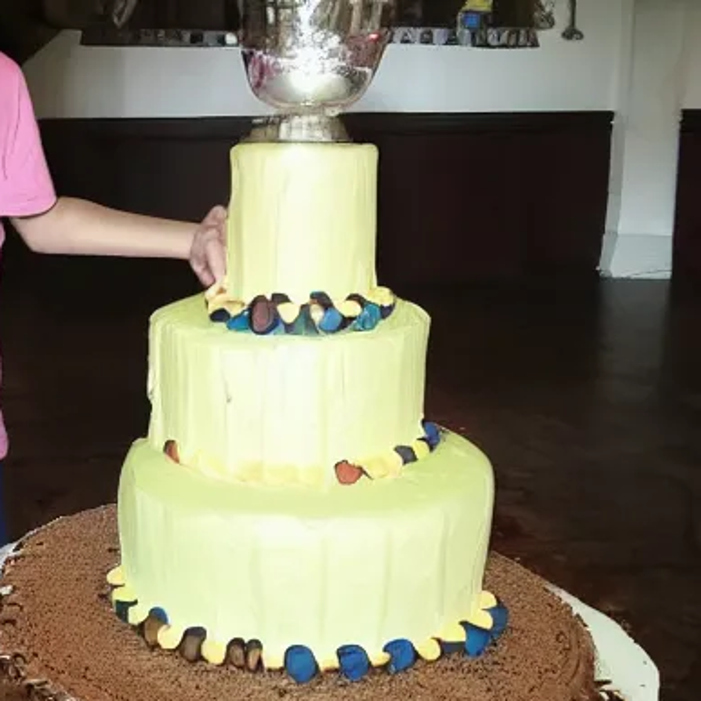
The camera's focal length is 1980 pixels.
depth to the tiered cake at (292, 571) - 1.8m
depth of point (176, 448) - 1.9m
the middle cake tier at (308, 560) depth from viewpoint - 1.8m
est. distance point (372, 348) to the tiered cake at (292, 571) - 0.2m
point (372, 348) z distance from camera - 1.8m
